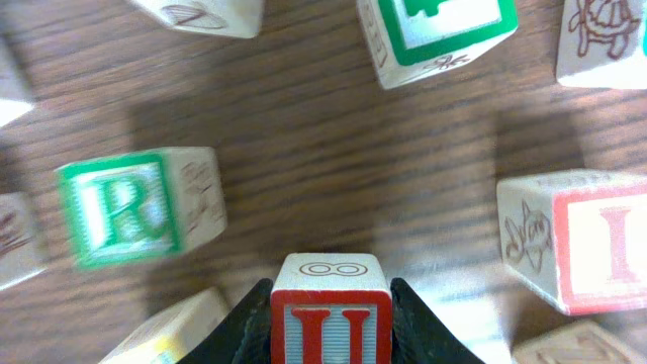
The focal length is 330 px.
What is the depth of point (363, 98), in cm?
10.8
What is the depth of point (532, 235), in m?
0.09
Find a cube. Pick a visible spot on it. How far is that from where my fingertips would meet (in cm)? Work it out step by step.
Where the fingertips would meet: at (322, 298), depth: about 9.5 cm
Cube: at (145, 203), depth: about 8.4 cm
Forward = object depth - fingertip depth = 8.4 - 9.5 = -1.1 cm
Right of the fingertips: about -4.6 cm
Down from the fingertips: about -2.8 cm
Distance = sqrt(forward^2 + right^2 + down^2) = sqrt((-1.1)^2 + (-4.6)^2 + (-2.8)^2) = 5.5 cm
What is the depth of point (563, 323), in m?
0.11
